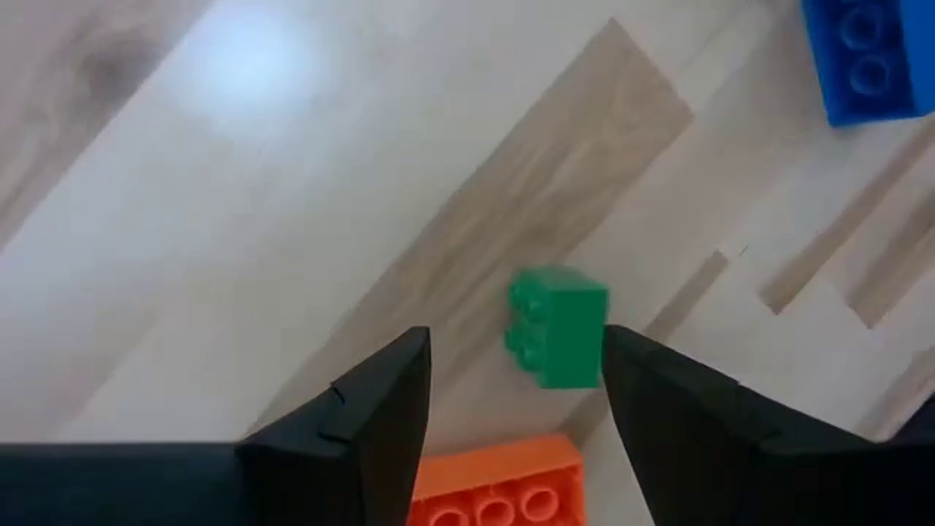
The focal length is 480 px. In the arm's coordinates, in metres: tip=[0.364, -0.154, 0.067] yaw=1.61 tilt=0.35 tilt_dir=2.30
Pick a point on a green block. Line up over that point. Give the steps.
Green block: at (552, 338)
Spot straight below the gripper: (457, 302)
Error right in the image ≈ 0.022 m
Error up in the image ≈ -0.006 m
Image right, in the arm's axes = (cos(yaw), sin(yaw)) = (cos(1.61), sin(1.61)) = (-0.039, 0.999)
Image up, in the arm's axes = (-sin(yaw), cos(yaw)) = (-0.999, -0.039)
Move = error right × image right + error up × image up = 0.022 × (-0.039, 0.999) + (-0.006) × (-0.999, -0.039) = (0.005, 0.022) m
Goal = tip + move = (0.364, -0.154) + (0.005, 0.022) = (0.369, -0.132) m
Length of the move = √(0.005² + 0.022²) = 0.023 m
Lined up before moving (within 0.02 m)? 0.023 ≥ 0.02, so no
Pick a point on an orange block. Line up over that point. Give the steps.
Orange block: at (507, 484)
Spot straight below the gripper: (457, 302)
Error right in the image ≈ 0.014 m
Error up in the image ≈ -0.061 m
Image right, in the arm's axes = (cos(yaw), sin(yaw)) = (cos(1.61), sin(1.61)) = (-0.039, 0.999)
Image up, in the arm's axes = (-sin(yaw), cos(yaw)) = (-0.999, -0.039)
Move = error right × image right + error up × image up = 0.014 × (-0.039, 0.999) + (-0.061) × (-0.999, -0.039) = (0.060, 0.016) m
Goal = tip + move = (0.364, -0.154) + (0.060, 0.016) = (0.424, -0.138) m
Length of the move = √(0.060² + 0.016²) = 0.062 m
Lined up before moving (within 0.02 m)? 0.062 ≥ 0.02, so no
